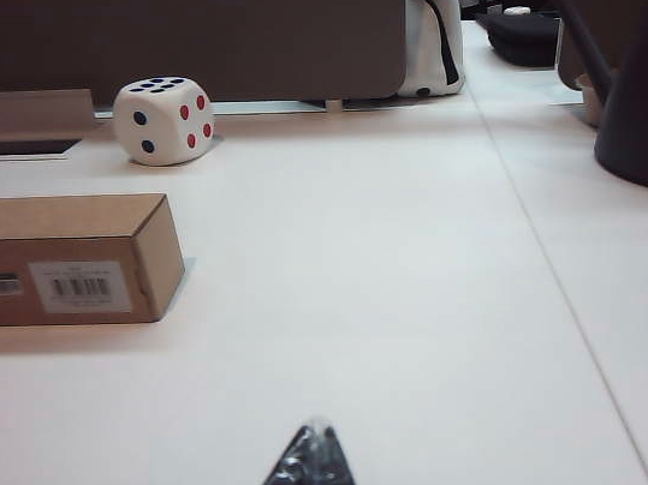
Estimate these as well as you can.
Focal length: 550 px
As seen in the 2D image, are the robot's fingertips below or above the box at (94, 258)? below
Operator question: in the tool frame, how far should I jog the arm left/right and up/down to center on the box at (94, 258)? left 170 mm and down 125 mm
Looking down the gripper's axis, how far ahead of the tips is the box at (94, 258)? approx. 218 mm
